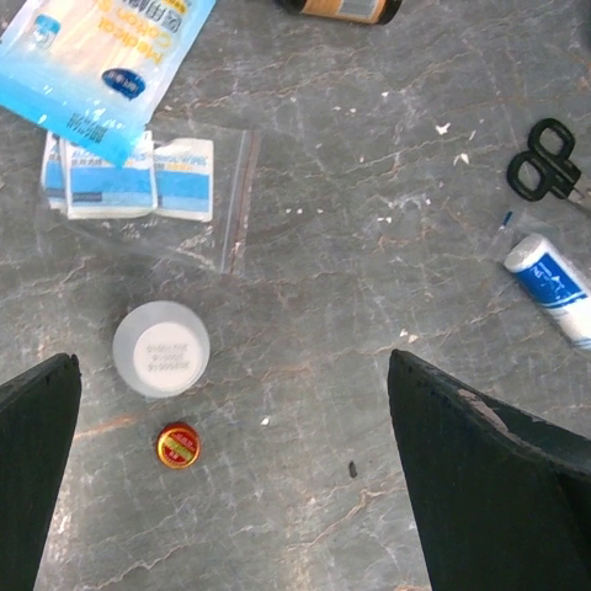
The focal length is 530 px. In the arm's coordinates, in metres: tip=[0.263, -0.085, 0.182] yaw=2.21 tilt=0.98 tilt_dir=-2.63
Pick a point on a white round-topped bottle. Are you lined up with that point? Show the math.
White round-topped bottle: pixel (163, 335)
Going straight down, the gripper lands at: (201, 357)
Error right in the image ≈ -0.016 m
Error up in the image ≈ 0.009 m
Image right, in the arm's axes = (cos(yaw), sin(yaw)) = (cos(2.21), sin(2.21)) = (-0.597, 0.803)
Image up, in the arm's axes = (-sin(yaw), cos(yaw)) = (-0.803, -0.597)
Move = error right × image right + error up × image up = -0.016 × (-0.597, 0.803) + 0.009 × (-0.803, -0.597) = (0.002, -0.018) m
New position = tip + move = (0.263, -0.085) + (0.002, -0.018) = (0.265, -0.103) m
Length of the move = √(0.002² + (-0.018)²) = 0.018 m
Lined up (within 0.02 m)? 0.018 < 0.02, so yes
